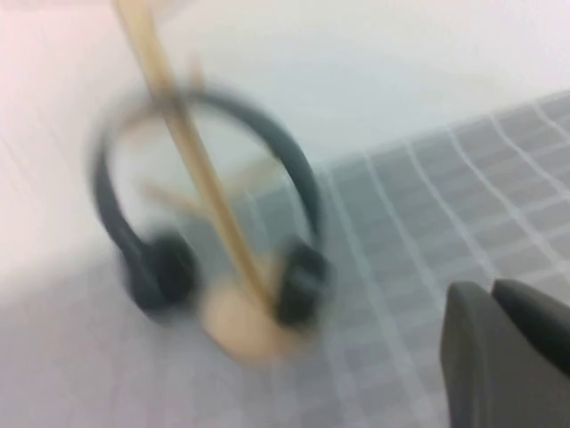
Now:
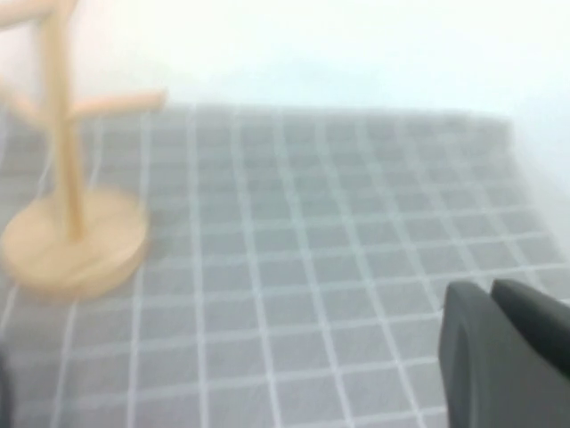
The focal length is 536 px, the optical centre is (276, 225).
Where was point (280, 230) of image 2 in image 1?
[441, 234]
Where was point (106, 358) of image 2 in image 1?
[304, 384]
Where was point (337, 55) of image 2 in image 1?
[455, 53]
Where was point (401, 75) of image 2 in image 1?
[529, 49]
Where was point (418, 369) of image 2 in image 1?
out of view
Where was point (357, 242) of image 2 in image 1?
[530, 224]
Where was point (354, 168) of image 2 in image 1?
[507, 155]
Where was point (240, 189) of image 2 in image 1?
[391, 207]
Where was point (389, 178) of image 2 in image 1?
[549, 153]
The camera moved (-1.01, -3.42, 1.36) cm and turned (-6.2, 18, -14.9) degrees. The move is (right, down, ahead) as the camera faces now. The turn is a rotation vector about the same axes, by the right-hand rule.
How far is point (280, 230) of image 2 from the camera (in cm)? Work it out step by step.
In image 1: (441, 234)
Lens distortion: small
With the camera's turn undone = (441, 234) rotated by (6.2, -18, 14.9) degrees = (269, 196)
Disparity in y = 196 − 230 = -34 px
Pixels from centre = 196 − 225 = -29 px
Depth = (focal length × move down − pixels from centre × move ahead) ÷ disparity = (536 × (-3.42) − (-29) × 1.36) ÷ (-34) = (-1833.12 − (-39.44)) ÷ (-34) = -1793.68 ÷ (-34) = 52.8 cm
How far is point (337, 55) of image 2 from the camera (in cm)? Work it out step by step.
In image 1: (455, 53)
Lens distortion: small
With the camera's turn undone = (455, 53) rotated by (6.2, -18, 14.9) degrees = (329, 30)
Disparity in y = 30 − 55 = -25 px
Pixels from centre = 30 − 225 = -195 px
Depth = (focal length × move down − pixels from centre × move ahead) ÷ disparity = (536 × (-3.42) − (-195) × 1.36) ÷ (-25) = (-1833.12 − (-265.2)) ÷ (-25) = -1567.92 ÷ (-25) = 62.7 cm
